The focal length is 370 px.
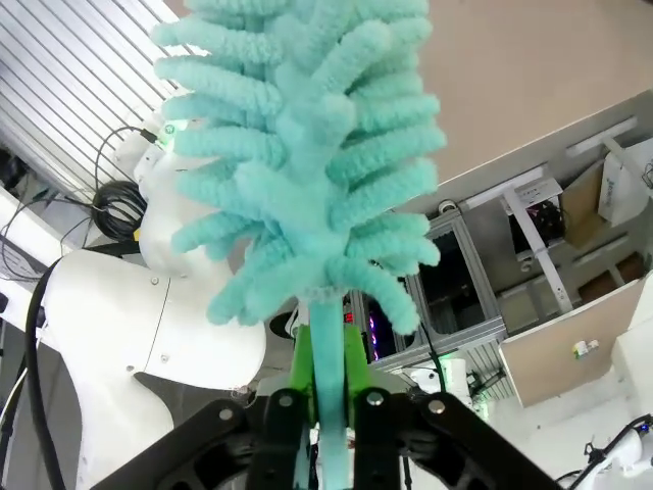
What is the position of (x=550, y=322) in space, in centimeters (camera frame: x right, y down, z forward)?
(74.9, 22.7, 104.9)

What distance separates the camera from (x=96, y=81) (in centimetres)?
47.4

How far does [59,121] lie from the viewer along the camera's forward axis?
51.6 centimetres

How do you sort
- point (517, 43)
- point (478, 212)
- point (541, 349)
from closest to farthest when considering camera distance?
1. point (517, 43)
2. point (541, 349)
3. point (478, 212)

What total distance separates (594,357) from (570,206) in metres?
0.772

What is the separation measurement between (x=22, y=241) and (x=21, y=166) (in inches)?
6.23

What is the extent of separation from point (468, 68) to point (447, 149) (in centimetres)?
11.6

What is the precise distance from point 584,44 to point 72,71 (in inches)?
29.73

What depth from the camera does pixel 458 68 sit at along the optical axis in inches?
14.53

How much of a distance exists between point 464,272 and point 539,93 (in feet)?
4.748

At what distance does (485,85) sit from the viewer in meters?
0.383

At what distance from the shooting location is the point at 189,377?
0.359 meters

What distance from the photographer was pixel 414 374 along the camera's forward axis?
1.343 meters

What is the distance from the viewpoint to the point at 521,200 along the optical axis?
1570mm

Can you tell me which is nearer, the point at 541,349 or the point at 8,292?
the point at 8,292

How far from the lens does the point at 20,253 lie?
615 millimetres

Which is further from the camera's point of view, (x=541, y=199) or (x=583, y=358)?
(x=541, y=199)

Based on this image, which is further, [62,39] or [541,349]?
[541,349]

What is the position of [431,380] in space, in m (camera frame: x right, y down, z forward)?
(0.406, 0.485, 1.314)

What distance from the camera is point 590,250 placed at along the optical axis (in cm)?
195.9

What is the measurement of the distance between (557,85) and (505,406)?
8.576 feet

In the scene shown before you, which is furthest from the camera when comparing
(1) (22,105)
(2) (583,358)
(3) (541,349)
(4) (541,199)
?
(4) (541,199)

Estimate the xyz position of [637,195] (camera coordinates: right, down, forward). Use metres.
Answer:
(1.749, -0.327, 1.504)
